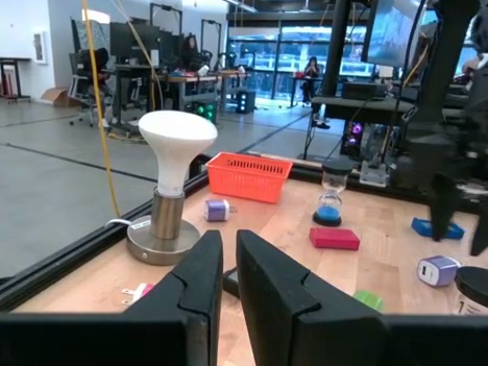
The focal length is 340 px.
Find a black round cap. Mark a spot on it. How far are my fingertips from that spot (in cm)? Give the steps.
Where the fingertips would meet: pixel (226, 241), depth ≈ 11.0 cm
Black round cap: pixel (335, 167), depth ≈ 52.3 cm
Forward = object depth - fingertip depth = 52.3 - 11.0 = 41.3 cm
Right of the fingertips ≈ 20.6 cm
Down from the fingertips ≈ -4.3 cm
Distance = sqrt(forward^2 + right^2 + down^2) = sqrt(41.3^2 + 20.6^2 + (-4.3)^2) = 46.4 cm
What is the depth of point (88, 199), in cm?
248.1
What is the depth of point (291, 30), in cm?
475.0
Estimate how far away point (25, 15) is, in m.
5.295
